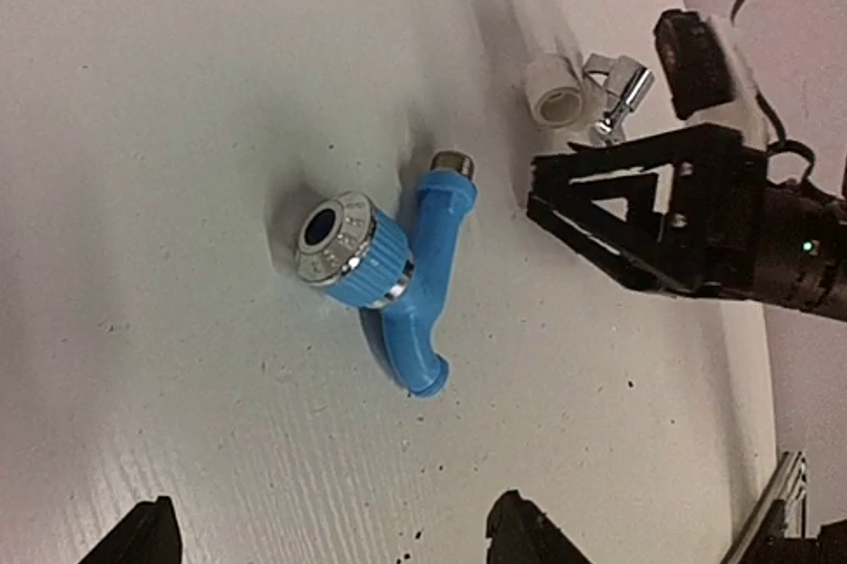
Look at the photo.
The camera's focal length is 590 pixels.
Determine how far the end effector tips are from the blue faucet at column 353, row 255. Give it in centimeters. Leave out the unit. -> 12.7
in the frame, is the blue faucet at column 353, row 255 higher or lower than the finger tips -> higher
